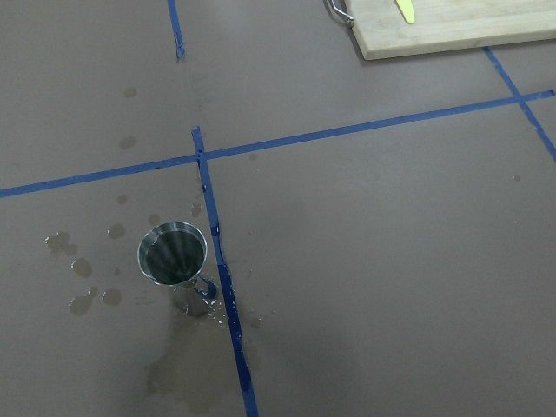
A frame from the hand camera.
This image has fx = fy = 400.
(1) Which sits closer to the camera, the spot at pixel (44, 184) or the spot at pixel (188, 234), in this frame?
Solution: The spot at pixel (188, 234).
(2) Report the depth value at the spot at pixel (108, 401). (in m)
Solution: 0.343 meters.
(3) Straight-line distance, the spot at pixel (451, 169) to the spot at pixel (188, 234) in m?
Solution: 0.313 meters.
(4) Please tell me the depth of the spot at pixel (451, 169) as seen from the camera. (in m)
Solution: 0.457 meters.
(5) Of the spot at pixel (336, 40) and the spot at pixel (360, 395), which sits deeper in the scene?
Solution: The spot at pixel (336, 40).
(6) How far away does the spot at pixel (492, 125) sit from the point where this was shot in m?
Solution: 0.487 meters.
